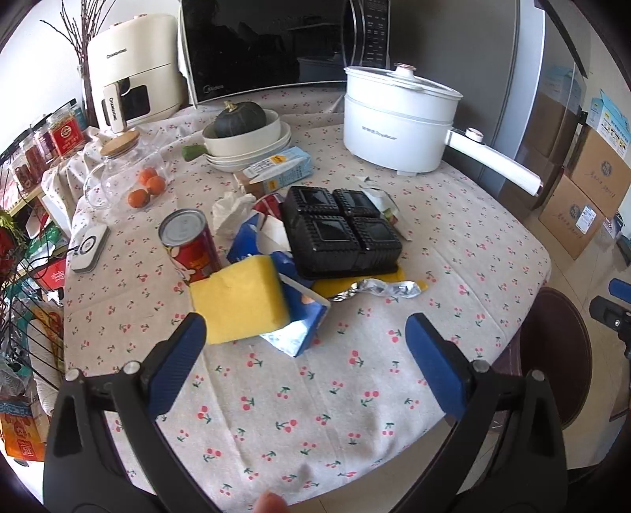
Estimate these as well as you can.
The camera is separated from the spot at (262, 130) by 14 inches.
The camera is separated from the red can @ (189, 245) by 8 inches.
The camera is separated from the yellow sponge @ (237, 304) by 7 inches.
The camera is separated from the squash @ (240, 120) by 15 inches.
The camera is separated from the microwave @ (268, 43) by 14 inches.
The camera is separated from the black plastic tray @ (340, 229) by 9 inches.
